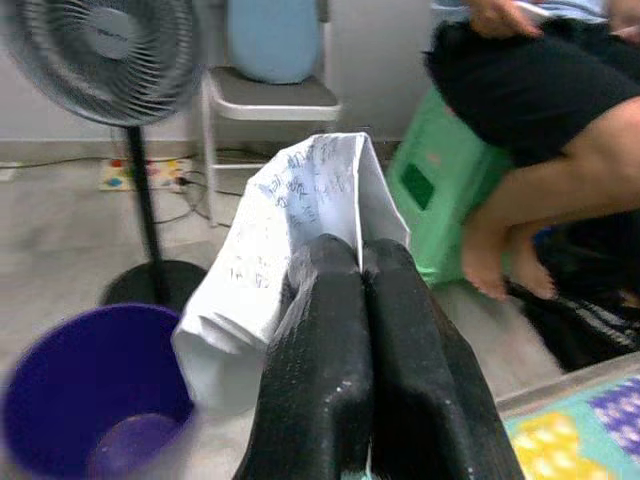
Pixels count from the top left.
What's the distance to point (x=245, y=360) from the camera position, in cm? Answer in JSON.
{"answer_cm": 9.9}
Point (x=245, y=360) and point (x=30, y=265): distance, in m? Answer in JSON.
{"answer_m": 1.193}
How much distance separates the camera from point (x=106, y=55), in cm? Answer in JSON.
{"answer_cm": 54.0}
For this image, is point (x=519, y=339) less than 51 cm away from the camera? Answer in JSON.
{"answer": false}
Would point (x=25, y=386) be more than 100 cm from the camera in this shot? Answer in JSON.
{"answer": false}
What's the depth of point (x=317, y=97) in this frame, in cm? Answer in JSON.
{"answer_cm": 119.8}
